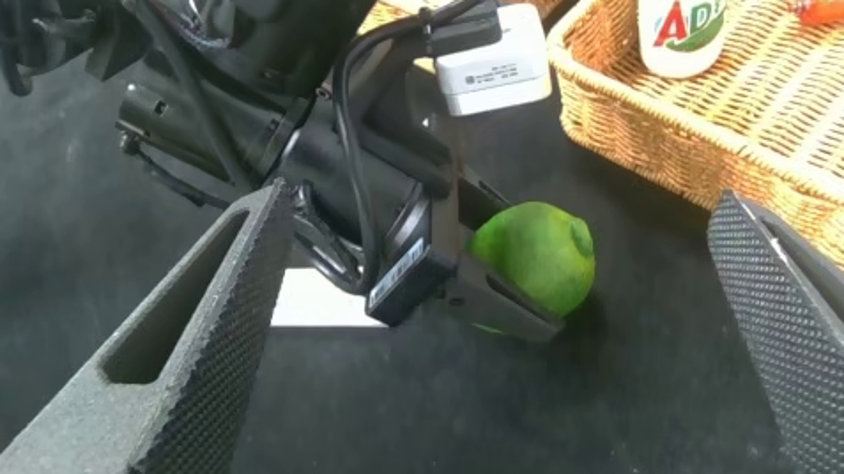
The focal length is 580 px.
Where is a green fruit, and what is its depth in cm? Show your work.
Pixel: (529, 244)
Edge pixels: (498, 215), (591, 285)
Span in pixels = √((591 − 498)² + (285 − 215)²) = 116 px
Real span ≈ 5.8 cm
Depth = focal length × real span / span in pixels = 580 × 5.8 / 116 = 29.0 cm
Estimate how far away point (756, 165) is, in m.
0.27
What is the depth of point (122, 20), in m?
0.22
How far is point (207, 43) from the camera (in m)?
0.21
